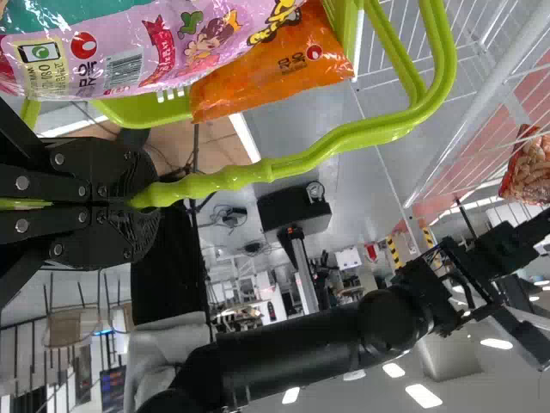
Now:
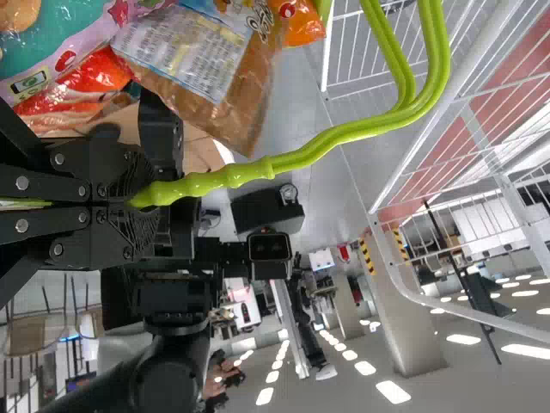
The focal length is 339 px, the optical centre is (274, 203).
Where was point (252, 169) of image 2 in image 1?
moved
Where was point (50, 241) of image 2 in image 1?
on the gripper
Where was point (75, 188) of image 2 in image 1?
on the gripper
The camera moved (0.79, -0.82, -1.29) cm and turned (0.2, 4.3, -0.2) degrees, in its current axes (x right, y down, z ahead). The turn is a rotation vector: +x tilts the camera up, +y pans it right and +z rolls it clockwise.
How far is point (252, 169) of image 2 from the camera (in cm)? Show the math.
Same point in image 1: it moved, so can't triangulate
Depth by eye ≈ 17.0 cm
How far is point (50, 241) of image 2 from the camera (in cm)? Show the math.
Same point in image 1: it moves with the camera, so can't triangulate
Depth by eye ≈ 12.8 cm
